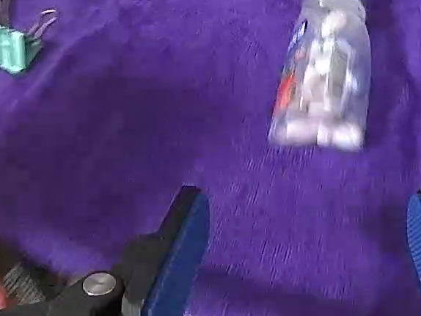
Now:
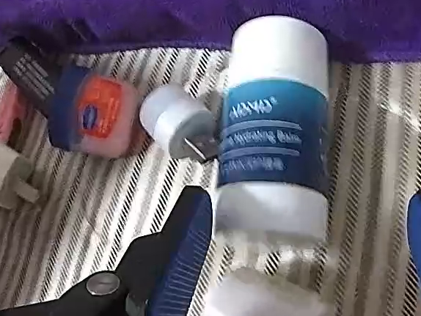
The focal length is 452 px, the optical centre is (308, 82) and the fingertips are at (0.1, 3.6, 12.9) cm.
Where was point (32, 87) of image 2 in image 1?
[22, 299]
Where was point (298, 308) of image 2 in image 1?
out of view
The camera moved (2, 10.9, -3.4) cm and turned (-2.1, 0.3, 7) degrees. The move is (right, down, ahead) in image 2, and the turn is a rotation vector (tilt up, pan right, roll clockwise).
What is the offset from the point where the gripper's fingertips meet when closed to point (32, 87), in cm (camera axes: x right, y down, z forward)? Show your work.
Same point in image 1: (22, 299)
Lens distortion: too large to triangulate
Depth by eye ≈ 18.9 cm
Right of the camera ≈ -13.3 cm
Down from the camera ≈ 0.2 cm
Offset = (right, down, depth) - fingertips = (-13.3, 0.2, 18.9) - (0.1, 3.6, 12.9) = (-13.4, -3.4, 6.0) cm
Between the fingers? no
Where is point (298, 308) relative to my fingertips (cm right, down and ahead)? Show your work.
Same point in image 1: out of view, so can't triangulate
Depth by eye ≈ 11.1 cm
Right of the camera ≈ -0.3 cm
Down from the camera ≈ 6.1 cm
Offset = (right, down, depth) - fingertips = (-0.3, 6.1, 11.1) - (0.1, 3.6, 12.9) = (-0.4, 2.5, -1.8) cm
Between the fingers? no
